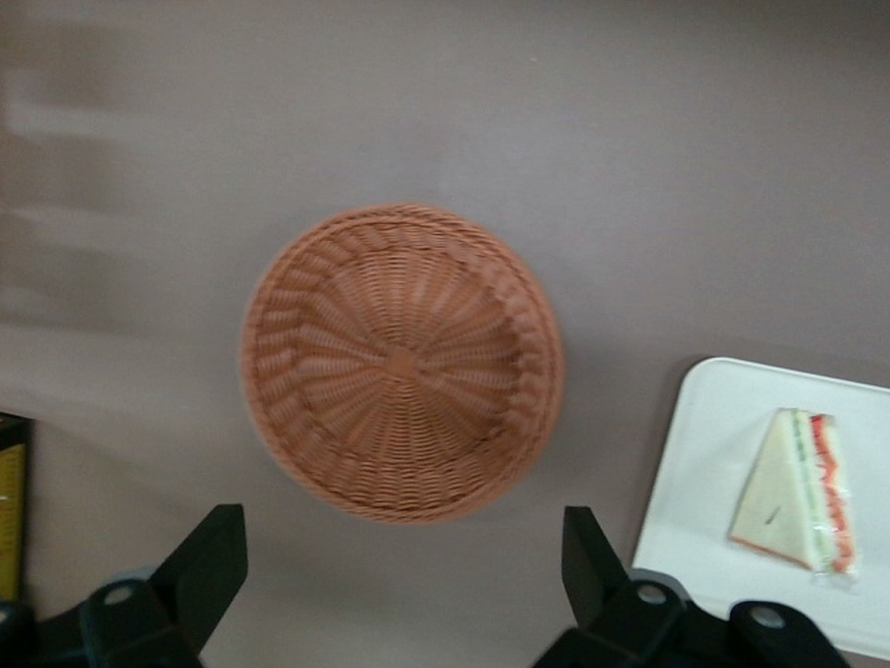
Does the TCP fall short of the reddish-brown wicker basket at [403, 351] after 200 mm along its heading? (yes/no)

Yes

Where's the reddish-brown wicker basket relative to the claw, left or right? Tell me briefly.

The reddish-brown wicker basket? left.

